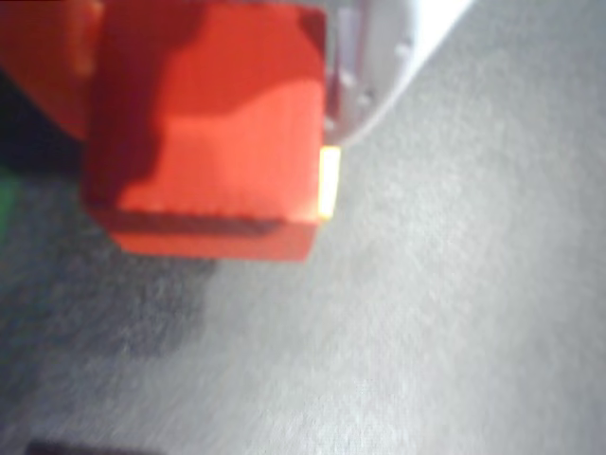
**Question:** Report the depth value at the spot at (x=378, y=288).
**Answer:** 0.166 m.

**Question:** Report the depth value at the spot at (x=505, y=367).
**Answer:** 0.166 m.

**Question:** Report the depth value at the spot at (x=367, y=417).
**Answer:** 0.159 m.

